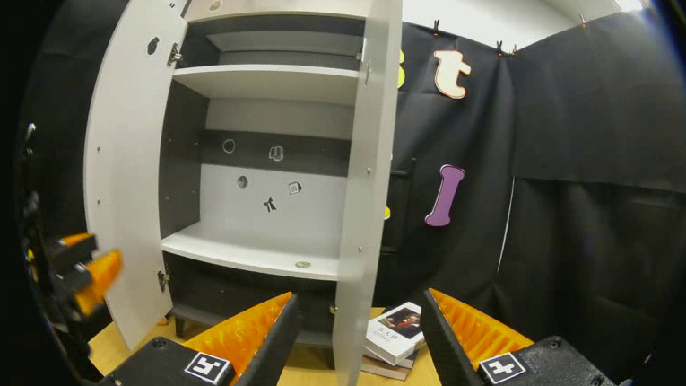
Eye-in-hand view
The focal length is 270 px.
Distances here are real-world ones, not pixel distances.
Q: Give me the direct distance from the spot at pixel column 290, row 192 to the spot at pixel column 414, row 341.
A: Approximately 58.0 centimetres.
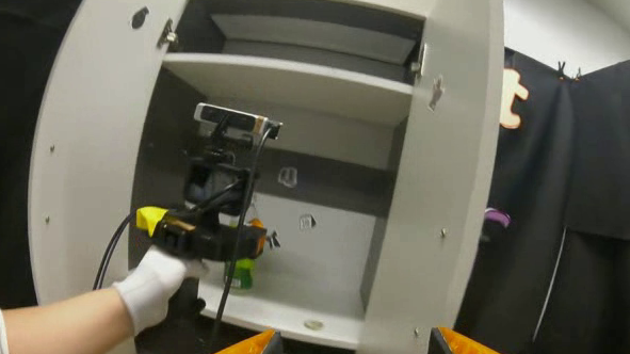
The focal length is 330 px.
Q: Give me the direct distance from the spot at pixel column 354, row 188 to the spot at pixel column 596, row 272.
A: Approximately 85.5 centimetres.
